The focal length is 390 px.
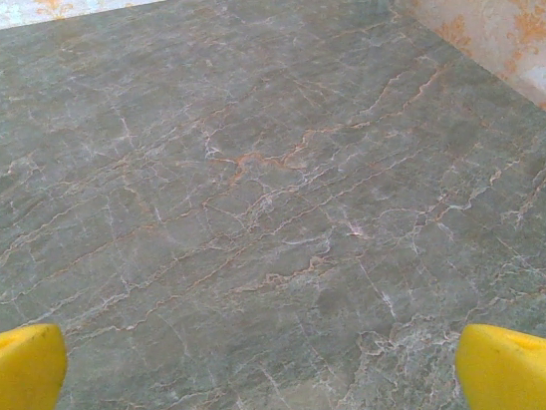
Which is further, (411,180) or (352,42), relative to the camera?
(352,42)

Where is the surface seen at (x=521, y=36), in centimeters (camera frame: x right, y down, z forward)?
(20.4, -13.8, 32.0)

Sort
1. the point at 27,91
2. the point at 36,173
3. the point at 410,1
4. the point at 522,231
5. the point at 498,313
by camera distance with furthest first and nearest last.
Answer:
1. the point at 410,1
2. the point at 27,91
3. the point at 36,173
4. the point at 522,231
5. the point at 498,313

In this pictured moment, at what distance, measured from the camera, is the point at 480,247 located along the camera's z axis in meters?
0.198

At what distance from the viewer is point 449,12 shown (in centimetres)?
38.2

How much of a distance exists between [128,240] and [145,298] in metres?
0.037

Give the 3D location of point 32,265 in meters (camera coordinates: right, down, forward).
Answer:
(-0.121, 0.031, 0.191)

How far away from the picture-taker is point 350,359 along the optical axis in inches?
6.40

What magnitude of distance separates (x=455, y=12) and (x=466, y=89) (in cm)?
13.9

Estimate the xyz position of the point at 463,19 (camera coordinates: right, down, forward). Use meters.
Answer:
(0.181, -0.176, 0.369)

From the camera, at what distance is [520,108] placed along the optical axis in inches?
10.72

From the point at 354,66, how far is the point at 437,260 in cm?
18.1

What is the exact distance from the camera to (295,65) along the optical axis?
1.021 ft

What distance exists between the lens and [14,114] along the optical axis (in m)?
0.274

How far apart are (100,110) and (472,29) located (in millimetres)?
336

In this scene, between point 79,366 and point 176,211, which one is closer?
point 79,366

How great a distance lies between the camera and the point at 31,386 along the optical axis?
0.261 feet

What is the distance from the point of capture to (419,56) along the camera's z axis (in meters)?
0.318

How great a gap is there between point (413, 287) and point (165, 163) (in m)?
0.157

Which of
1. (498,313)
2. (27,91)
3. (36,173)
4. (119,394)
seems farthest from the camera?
(27,91)

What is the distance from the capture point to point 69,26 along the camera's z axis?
36.5 cm

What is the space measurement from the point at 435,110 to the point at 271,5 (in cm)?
21.1

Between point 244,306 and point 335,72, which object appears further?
point 335,72
